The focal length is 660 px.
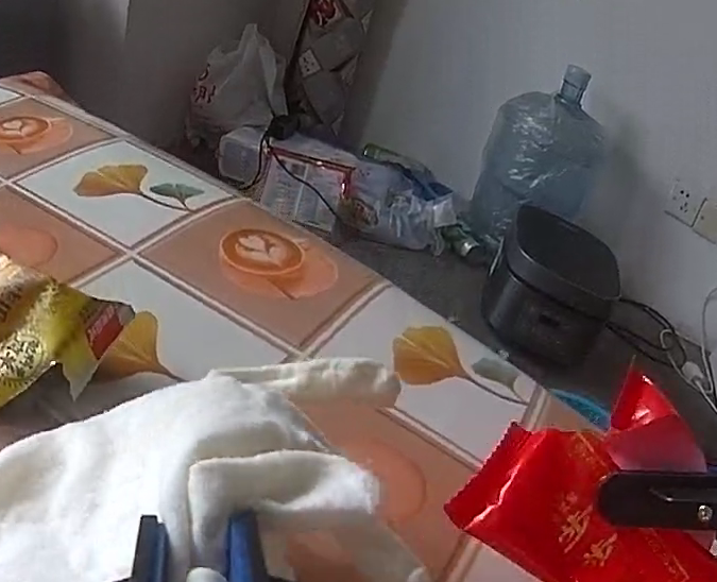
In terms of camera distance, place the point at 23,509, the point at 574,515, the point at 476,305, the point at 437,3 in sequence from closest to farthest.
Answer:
the point at 23,509
the point at 574,515
the point at 476,305
the point at 437,3

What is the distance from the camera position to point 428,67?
1614mm

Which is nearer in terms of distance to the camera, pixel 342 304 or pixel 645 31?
pixel 342 304

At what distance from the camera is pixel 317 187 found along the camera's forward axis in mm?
1353

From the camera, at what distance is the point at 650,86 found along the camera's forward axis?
4.605ft

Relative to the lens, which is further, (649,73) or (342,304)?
(649,73)

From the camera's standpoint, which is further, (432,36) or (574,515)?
(432,36)

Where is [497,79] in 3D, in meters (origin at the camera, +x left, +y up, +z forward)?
(-0.366, 0.525, 1.555)

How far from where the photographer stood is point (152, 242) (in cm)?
31.6

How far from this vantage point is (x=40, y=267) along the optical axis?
27.8cm

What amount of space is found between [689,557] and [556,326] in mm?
1008

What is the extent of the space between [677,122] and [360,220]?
0.823 m

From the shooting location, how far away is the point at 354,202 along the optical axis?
1.376 m

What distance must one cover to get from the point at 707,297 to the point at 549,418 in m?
1.485

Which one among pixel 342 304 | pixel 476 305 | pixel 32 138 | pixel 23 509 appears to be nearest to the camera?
pixel 23 509

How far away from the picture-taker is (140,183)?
0.358 meters

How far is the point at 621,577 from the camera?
183 mm

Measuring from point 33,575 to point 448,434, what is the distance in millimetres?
190

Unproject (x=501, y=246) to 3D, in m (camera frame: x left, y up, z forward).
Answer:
(-0.275, 0.087, 1.225)

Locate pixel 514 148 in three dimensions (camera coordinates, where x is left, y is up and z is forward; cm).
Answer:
(-35.0, 31.2, 138.7)

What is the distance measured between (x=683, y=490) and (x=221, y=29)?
4.985 ft

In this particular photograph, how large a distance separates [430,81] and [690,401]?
98.2cm

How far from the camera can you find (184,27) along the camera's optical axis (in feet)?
4.446
